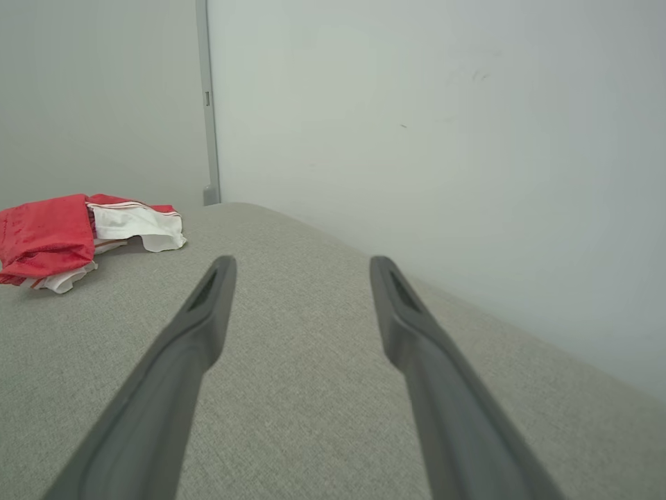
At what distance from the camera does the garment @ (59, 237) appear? 36.7 centimeters
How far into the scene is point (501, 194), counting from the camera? 54.0 centimeters
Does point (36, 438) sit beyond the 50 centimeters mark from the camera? nope
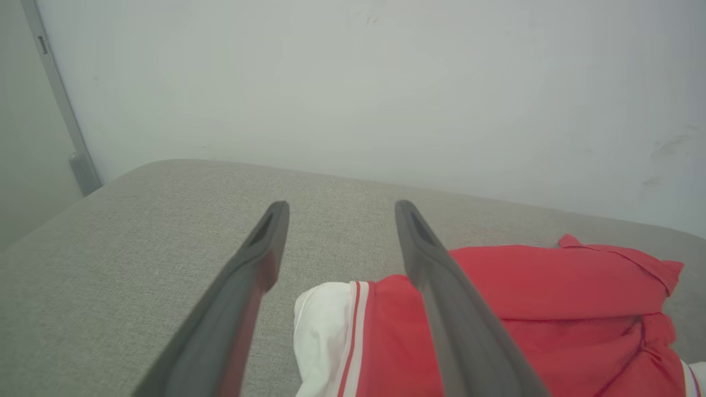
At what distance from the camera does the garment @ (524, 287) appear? 26.4 centimeters
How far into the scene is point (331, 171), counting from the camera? 67.8 centimeters
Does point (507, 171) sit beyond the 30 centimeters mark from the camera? yep
